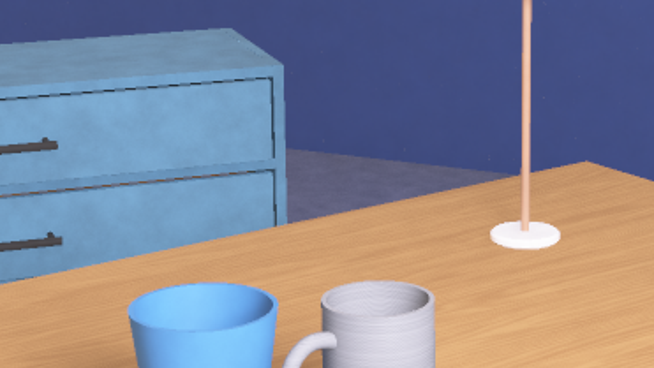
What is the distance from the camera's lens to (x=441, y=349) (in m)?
1.301

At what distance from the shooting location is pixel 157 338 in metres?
1.061

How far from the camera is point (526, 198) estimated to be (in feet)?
5.016

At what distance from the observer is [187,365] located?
106.1 centimetres

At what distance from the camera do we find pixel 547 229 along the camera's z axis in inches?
60.65

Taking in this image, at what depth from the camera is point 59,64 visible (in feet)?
7.956

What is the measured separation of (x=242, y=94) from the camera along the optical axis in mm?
2378
